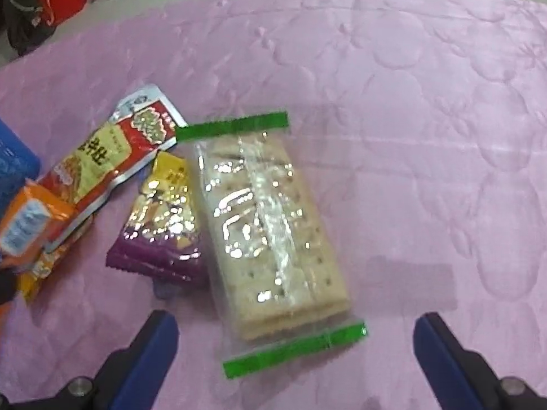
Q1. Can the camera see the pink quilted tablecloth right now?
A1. Yes

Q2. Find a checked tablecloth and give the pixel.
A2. No checked tablecloth in this image

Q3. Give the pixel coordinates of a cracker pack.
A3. column 265, row 234

